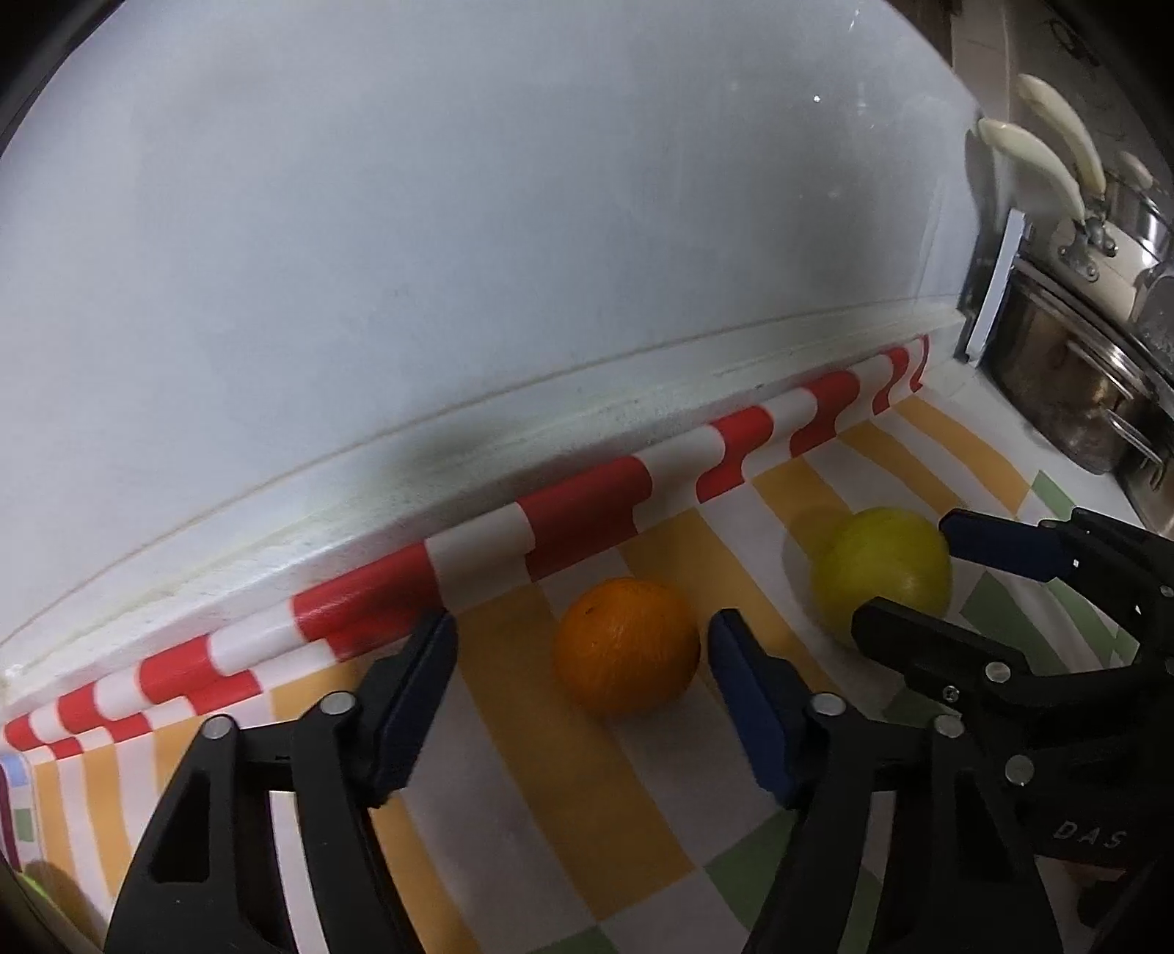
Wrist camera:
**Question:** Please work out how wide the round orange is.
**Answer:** 3.9 cm.

